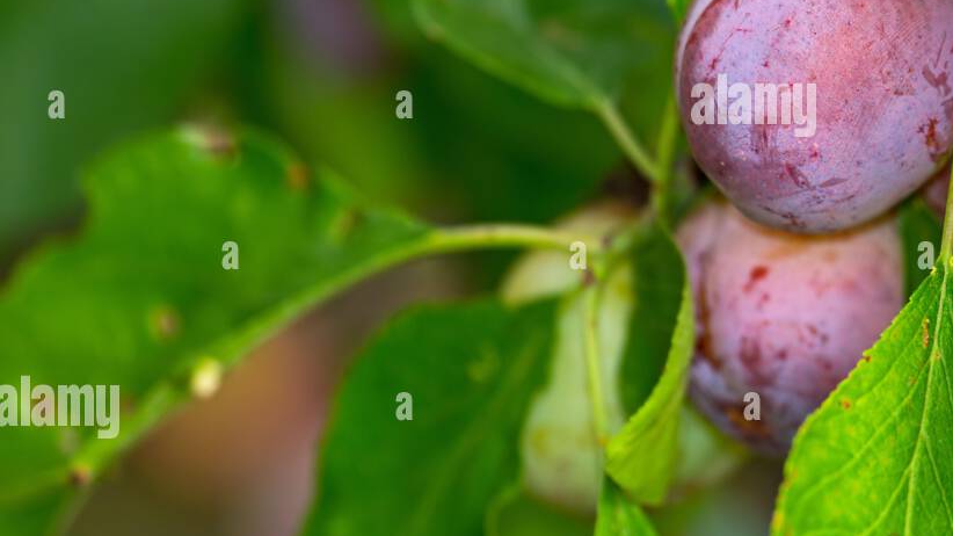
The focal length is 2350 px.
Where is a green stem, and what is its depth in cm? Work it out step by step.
Position in the image: (486, 239)
Opposite edges: (398, 256), (568, 234)
Size in the image = √((568 - 398)² + (256 - 234)²) = 171 px
Actual size ≈ 2.5 cm
Distance from the camera = focal length × actual size / size in the image = 2350 × 2.5 / 171 = 34.4 cm
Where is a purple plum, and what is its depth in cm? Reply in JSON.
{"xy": [827, 69], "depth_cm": 28.0}
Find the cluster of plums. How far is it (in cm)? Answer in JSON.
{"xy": [880, 123], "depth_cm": 28.3}
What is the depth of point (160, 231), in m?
0.353
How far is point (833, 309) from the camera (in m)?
0.307
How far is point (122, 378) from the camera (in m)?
0.346
